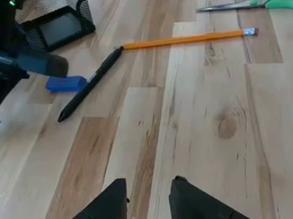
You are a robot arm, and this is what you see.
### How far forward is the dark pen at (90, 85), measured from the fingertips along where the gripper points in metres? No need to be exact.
0.22

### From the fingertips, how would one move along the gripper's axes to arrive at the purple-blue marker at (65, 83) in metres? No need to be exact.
0.09 left, 0.02 up, 0.23 forward

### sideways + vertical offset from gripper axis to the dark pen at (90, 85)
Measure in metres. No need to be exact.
0.06 left, 0.02 up

